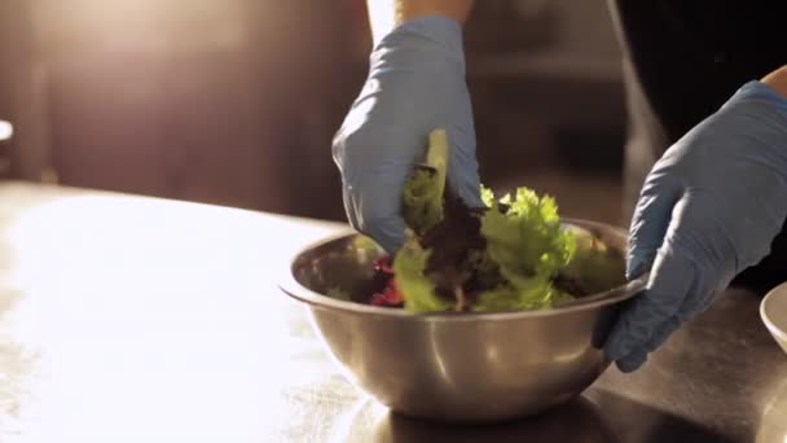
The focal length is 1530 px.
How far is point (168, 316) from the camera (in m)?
1.52
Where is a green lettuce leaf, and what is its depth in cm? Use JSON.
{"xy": [524, 250], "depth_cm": 114.7}
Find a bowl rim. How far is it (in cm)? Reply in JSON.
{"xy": [454, 316], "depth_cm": 110.7}
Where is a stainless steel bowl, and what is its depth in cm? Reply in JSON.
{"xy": [460, 342], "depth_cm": 112.2}
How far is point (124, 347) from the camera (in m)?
1.43
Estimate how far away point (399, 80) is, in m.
1.33
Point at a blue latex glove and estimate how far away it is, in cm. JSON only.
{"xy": [405, 126], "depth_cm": 129.4}
